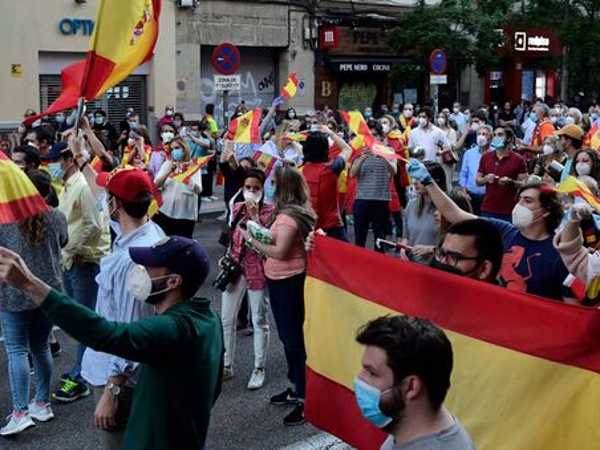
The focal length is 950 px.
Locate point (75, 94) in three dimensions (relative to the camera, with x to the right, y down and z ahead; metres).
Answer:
(-1.40, -0.81, 5.88)

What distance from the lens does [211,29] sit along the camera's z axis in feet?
85.9

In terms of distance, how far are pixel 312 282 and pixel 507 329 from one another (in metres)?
1.51

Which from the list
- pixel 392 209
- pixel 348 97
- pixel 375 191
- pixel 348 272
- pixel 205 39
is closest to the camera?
pixel 348 272

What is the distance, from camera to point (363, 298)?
496cm

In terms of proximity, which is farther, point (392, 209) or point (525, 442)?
point (392, 209)

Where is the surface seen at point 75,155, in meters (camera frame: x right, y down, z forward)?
(-1.59, -0.49, 6.70)

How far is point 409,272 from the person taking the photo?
4.63 m

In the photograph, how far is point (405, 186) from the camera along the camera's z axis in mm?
13029

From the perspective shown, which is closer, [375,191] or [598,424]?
[598,424]

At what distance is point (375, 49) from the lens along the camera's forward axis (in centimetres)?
3156

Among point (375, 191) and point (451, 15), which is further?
point (451, 15)

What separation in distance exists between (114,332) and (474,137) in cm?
1800

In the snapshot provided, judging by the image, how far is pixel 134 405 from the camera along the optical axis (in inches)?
143

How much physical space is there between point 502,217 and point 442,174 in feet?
9.07

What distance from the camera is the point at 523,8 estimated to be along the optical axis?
33739 millimetres

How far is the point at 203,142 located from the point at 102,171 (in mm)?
5538

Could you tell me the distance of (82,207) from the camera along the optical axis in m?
6.94

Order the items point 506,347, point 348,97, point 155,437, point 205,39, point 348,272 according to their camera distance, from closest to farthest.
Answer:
1. point 155,437
2. point 506,347
3. point 348,272
4. point 205,39
5. point 348,97

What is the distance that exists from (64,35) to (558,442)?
20802 mm

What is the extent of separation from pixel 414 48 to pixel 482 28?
7.38 feet

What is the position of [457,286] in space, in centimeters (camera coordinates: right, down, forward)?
(73, 28, 438)

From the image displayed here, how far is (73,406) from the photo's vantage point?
6651mm
